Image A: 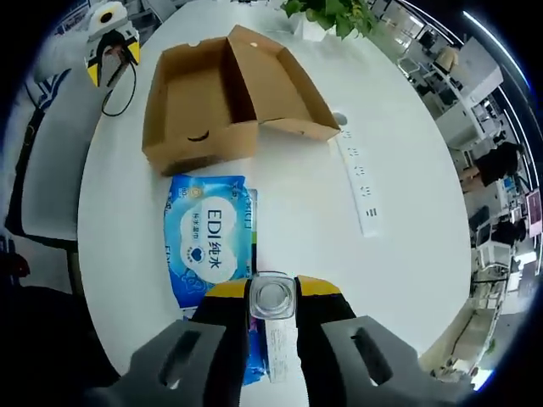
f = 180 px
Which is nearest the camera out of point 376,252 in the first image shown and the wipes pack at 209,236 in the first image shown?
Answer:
the wipes pack at 209,236 in the first image shown
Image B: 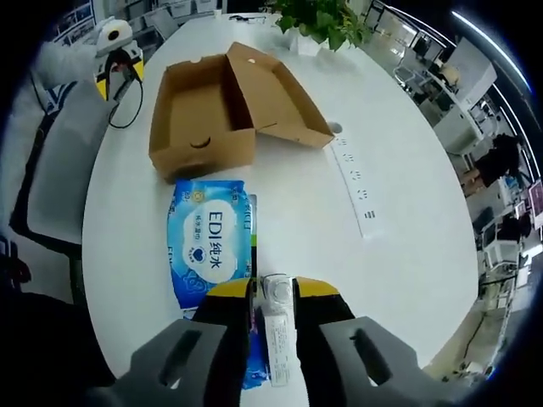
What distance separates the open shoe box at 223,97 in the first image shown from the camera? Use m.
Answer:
roughly 0.311 m
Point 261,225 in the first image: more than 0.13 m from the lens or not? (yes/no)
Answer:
yes
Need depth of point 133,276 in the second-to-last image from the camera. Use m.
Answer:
roughly 0.204 m
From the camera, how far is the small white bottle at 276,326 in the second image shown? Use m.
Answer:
roughly 0.167 m
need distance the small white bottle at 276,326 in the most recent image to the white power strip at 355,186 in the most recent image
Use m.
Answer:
roughly 0.277 m
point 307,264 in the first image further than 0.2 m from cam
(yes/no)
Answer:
yes
